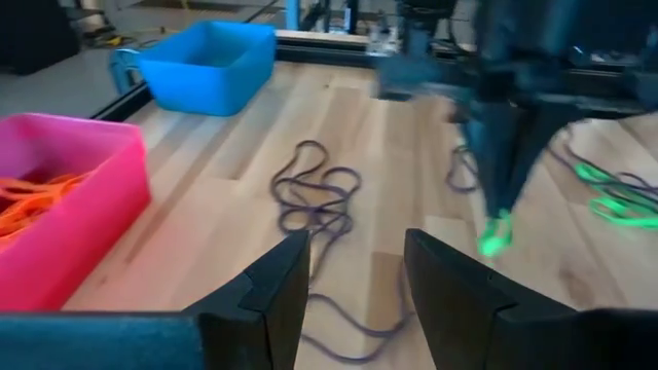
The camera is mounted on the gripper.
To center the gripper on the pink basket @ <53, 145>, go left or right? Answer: left
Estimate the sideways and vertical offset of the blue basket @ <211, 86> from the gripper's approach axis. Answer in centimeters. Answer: 15 cm to the left, 3 cm up
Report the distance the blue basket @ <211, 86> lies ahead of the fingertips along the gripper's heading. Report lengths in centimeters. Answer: around 31 cm
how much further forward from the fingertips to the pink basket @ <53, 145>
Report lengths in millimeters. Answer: around 196 mm
